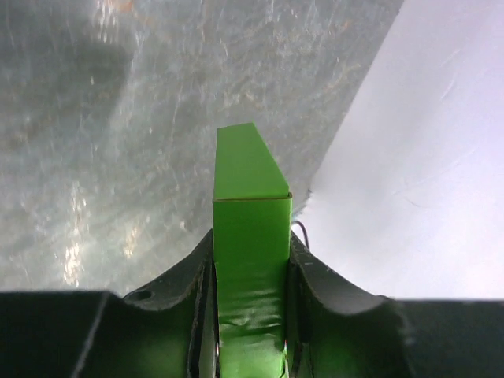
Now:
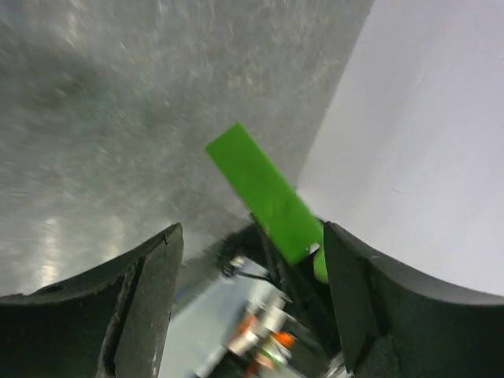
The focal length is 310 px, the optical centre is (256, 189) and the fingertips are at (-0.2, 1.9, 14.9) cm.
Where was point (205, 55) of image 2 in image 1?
[194, 78]
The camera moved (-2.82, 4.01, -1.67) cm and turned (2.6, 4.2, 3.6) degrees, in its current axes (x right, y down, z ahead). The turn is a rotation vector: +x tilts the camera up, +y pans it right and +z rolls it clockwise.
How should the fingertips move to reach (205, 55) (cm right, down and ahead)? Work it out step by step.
Match in image 1: (194, 78)
Lens distortion: small
Without the rotation = (194, 78) rotated by (-2.6, -4.2, -3.6) degrees = (165, 97)
Shift in y = 97 − 55 = 42 px
Pixels from centre = 97 − 189 = -92 px
Depth = (focal length × move down − pixels from centre × move ahead) ÷ shift = (310 × 4.01 − (-92) × (-1.67)) ÷ 42 = (1243.1 − 153.64) ÷ 42 = 1089.46 ÷ 42 = 25.9 cm
Right of the camera ≈ -4.4 cm
Down from the camera ≈ -11.4 cm
From the fingertips = (right, down, depth) − fingertips = (-4.4, -11.4, 25.9) − (-0.2, 1.9, 14.9) = (-4.2, -13.3, 11.0) cm
Between the fingers? no
